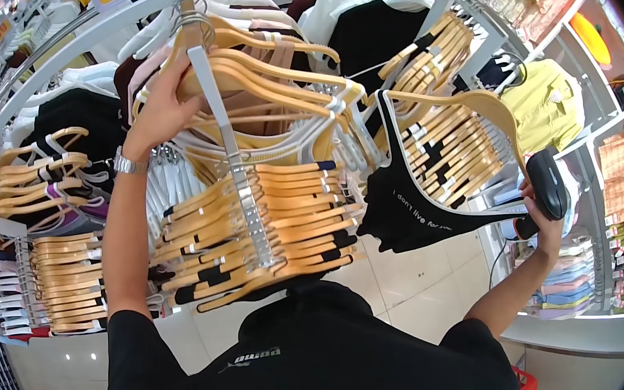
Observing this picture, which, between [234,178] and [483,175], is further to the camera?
[483,175]

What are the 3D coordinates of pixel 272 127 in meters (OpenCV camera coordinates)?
(-0.090, -0.160, 0.556)

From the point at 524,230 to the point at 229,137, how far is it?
0.515 meters

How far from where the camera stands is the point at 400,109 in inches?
22.62

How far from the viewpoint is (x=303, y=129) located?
422mm

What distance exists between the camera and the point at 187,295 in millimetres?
368

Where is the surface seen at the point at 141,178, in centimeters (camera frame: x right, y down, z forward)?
(-22.6, -2.5, 27.0)

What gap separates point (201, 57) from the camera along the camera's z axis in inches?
7.61

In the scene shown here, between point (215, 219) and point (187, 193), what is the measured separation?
35.9cm

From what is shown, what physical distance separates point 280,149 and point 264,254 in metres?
0.236

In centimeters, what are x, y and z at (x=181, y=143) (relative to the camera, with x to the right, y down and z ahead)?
(-26.0, -10.6, 43.6)

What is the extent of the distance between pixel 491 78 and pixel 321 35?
3.930 feet

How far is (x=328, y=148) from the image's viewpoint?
1.762 ft

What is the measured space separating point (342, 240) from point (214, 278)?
0.253 metres

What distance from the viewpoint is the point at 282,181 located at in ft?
1.405

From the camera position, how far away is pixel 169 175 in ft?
2.092

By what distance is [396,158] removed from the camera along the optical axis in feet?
1.556

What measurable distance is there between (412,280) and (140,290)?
4.920 ft

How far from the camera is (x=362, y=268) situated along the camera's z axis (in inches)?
56.13
